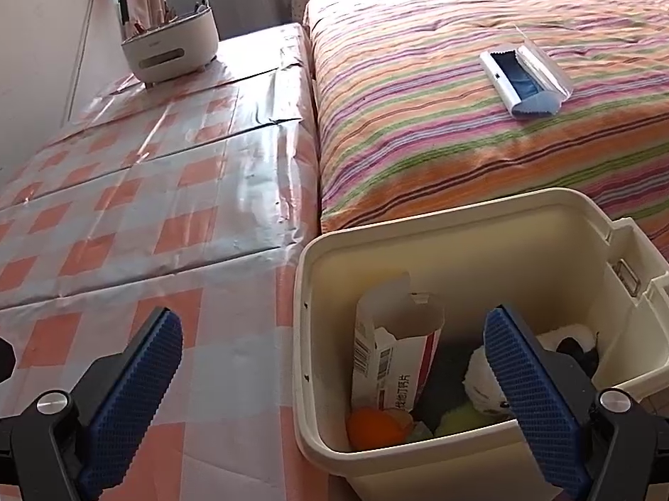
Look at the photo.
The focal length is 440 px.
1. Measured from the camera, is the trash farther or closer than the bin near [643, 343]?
farther
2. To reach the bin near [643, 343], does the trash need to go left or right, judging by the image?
right
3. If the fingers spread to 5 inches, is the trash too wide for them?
no
